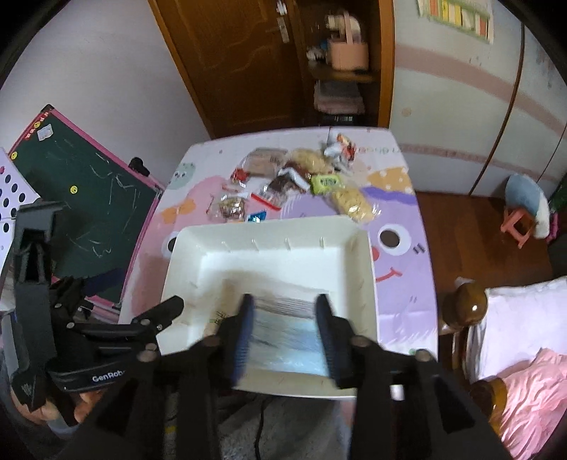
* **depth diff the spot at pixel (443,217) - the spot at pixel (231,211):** 0.647 m
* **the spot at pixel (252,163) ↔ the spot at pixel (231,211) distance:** 0.130 m
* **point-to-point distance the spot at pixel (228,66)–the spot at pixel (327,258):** 1.514 m
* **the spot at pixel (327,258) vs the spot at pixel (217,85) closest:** the spot at pixel (327,258)
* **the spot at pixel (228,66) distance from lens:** 1.083 m
